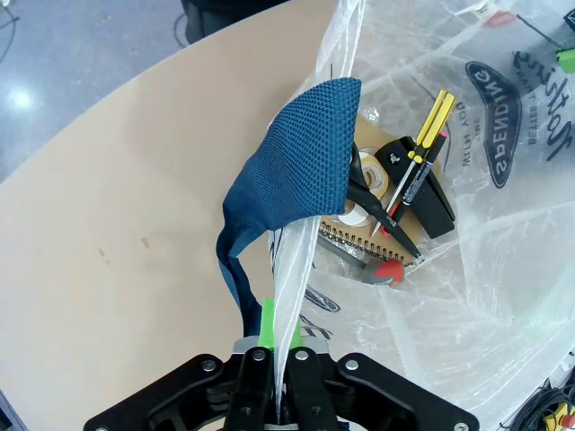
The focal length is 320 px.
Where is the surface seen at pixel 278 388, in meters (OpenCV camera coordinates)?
(-0.005, 0.050, 0.095)

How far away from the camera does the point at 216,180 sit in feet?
1.200

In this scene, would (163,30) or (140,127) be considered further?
(163,30)

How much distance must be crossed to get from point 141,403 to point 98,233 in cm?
34.4

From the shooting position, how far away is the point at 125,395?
350 millimetres

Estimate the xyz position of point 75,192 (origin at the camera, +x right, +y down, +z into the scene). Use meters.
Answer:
(-0.280, -0.051, 0.350)

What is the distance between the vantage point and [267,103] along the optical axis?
14.58 inches

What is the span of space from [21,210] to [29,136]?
122.6cm

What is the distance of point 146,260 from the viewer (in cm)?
35.8

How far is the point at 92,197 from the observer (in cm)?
35.2

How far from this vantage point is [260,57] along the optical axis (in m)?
0.369

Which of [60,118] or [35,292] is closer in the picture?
[35,292]

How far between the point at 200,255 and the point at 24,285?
27.4 centimetres

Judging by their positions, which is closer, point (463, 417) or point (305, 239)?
point (463, 417)

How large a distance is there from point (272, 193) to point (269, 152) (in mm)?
15

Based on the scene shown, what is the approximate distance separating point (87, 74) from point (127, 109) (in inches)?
47.47

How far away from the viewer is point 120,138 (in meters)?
0.356

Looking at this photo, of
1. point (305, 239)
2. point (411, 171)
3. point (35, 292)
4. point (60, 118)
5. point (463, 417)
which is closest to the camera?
point (463, 417)

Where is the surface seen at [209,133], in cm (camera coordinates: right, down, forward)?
(-10.1, -11.8, 36.6)

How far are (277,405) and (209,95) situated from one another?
0.367 metres

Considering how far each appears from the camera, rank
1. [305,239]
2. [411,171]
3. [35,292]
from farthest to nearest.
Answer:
1. [35,292]
2. [411,171]
3. [305,239]

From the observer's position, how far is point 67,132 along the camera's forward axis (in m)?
0.349

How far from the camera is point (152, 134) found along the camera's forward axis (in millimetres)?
360
